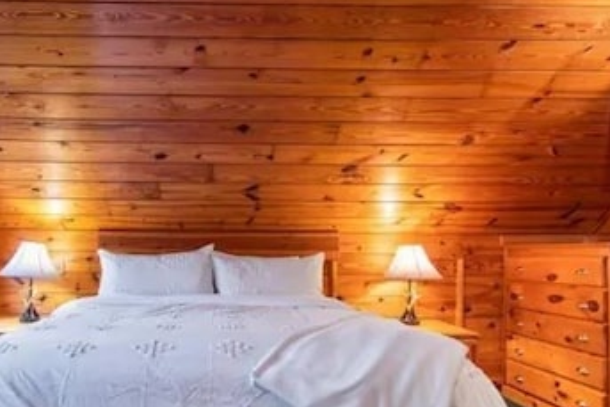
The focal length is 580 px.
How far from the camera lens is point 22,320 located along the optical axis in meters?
3.19

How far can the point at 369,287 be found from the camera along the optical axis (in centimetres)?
399

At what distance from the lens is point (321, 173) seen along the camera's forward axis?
11.7ft

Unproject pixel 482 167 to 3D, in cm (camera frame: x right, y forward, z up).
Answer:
(105, 374, 20)

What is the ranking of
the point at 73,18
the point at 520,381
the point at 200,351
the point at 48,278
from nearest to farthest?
the point at 200,351
the point at 73,18
the point at 48,278
the point at 520,381

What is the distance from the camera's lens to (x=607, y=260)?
3.25 meters

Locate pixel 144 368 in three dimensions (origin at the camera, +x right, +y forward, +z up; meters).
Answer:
(-0.48, 1.66, -0.50)

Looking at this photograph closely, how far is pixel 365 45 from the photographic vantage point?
2.98 meters

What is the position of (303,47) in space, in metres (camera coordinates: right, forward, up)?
(-0.02, 2.93, 0.76)

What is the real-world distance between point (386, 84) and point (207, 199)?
49.4 inches

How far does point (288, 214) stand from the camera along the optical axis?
376 centimetres

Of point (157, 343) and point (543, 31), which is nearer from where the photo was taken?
point (157, 343)

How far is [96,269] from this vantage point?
11.8ft

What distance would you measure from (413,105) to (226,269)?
138 cm

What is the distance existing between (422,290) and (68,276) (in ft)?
7.88

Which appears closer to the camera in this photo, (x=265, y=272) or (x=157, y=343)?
(x=157, y=343)

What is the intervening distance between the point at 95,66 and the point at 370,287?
2268mm

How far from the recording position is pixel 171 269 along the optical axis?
3307mm

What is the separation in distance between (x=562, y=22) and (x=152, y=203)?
238cm

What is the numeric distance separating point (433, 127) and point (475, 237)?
3.49 ft

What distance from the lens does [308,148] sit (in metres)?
3.42

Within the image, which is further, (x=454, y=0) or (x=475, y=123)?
(x=475, y=123)

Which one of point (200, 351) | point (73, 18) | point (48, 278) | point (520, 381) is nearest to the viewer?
point (200, 351)
